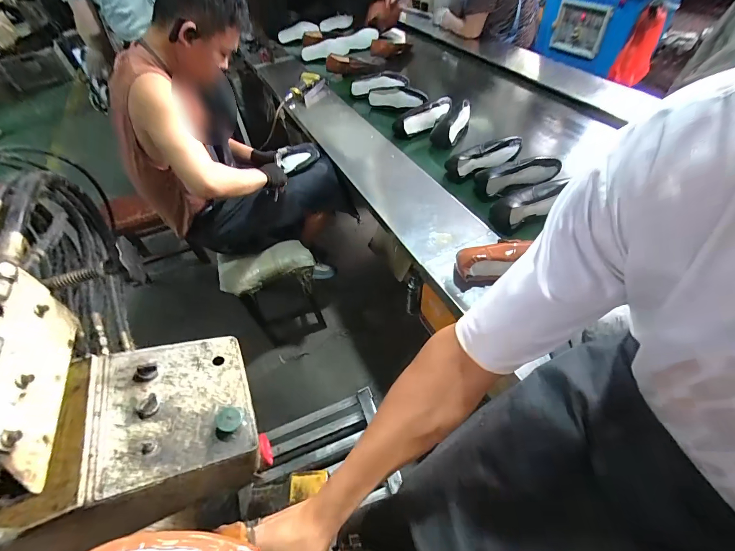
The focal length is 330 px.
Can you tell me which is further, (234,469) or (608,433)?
(234,469)

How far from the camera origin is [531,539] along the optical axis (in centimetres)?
40.7

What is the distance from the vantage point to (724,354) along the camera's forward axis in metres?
0.228

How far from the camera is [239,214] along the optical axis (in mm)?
1088

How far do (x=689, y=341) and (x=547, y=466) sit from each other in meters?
0.289

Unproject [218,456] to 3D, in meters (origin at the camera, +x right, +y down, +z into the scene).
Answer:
(-0.232, 0.281, 0.509)

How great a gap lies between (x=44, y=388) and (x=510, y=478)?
572 mm

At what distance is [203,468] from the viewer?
0.495 metres

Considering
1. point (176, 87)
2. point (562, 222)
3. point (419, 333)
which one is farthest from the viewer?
point (419, 333)

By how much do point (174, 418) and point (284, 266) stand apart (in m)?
0.672

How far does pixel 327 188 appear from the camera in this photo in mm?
1176

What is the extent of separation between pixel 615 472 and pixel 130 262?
2.224ft

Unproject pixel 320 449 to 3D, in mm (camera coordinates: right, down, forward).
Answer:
(-144, 531, 1000)

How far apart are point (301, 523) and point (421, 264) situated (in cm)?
58.5

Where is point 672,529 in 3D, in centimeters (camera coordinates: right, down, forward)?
(34.0, 28.3, 36.5)

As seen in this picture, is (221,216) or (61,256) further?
(221,216)

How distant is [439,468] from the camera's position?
475 millimetres

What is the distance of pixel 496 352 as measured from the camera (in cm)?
32.3

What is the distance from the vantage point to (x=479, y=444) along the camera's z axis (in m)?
0.477

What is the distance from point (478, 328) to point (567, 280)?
0.097 metres

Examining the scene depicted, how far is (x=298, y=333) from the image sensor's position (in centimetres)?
147.2

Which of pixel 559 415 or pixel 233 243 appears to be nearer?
pixel 559 415

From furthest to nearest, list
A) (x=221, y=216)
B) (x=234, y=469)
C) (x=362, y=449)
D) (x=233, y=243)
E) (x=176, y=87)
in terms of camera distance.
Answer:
(x=233, y=243), (x=221, y=216), (x=176, y=87), (x=234, y=469), (x=362, y=449)
